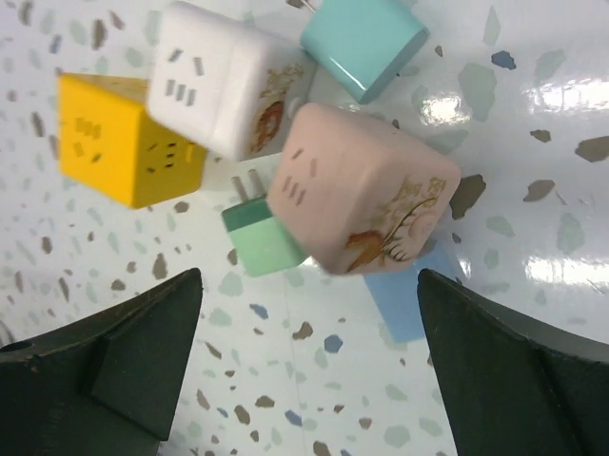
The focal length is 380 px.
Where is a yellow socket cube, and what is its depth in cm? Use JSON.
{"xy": [117, 151], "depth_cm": 19.5}
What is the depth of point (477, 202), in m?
0.19
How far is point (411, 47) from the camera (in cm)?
16.1
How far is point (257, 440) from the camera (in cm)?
30.9
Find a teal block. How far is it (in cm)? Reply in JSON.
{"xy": [363, 40], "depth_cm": 16.1}
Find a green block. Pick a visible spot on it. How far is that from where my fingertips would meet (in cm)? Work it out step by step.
Where the fingertips would meet: at (308, 278), depth ~ 14.9 cm
Green block: at (267, 249), depth ~ 21.6 cm
Ahead = object depth - fingertip depth = 21.6 - 14.9 = 6.7 cm
Right of the fingertips ~ -2.4 cm
Down from the fingertips ~ -0.9 cm
Distance = sqrt(ahead**2 + right**2 + down**2) = sqrt(6.7**2 + (-2.4)**2 + (-0.9)**2) = 7.2 cm
